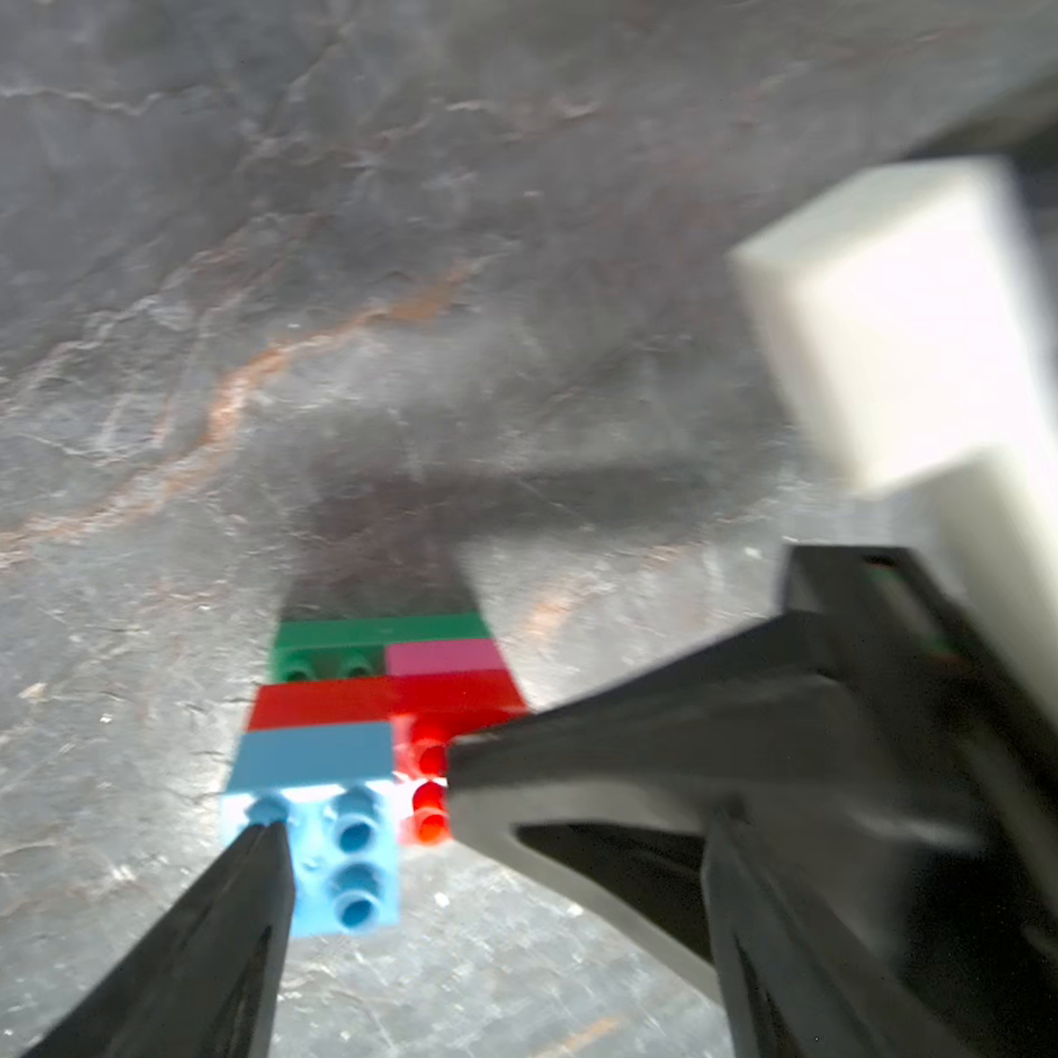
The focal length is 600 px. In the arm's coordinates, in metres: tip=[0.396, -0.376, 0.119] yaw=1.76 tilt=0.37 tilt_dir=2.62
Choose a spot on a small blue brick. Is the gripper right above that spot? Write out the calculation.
Small blue brick: pixel (336, 842)
Going straight down, the gripper lands at: (444, 736)
Gap right in the image ≈ -0.023 m
Gap up in the image ≈ -0.008 m
Image right, in the arm's axes = (cos(yaw), sin(yaw)) = (cos(1.76), sin(1.76)) = (-0.188, 0.982)
Image up, in the arm's axes = (-sin(yaw), cos(yaw)) = (-0.982, -0.188)
Move = gap right · image right + gap up · image up = -0.023 · (-0.188, 0.982) + (-0.008) · (-0.982, -0.188) = (0.012, -0.021) m
New position = tip + move = (0.396, -0.376) + (0.012, -0.021) = (0.408, -0.397) m
Length of the move = √(0.012² + (-0.021)²) = 0.024 m
Lined up (within 0.02 m)? 0.024 ≥ 0.02, so no
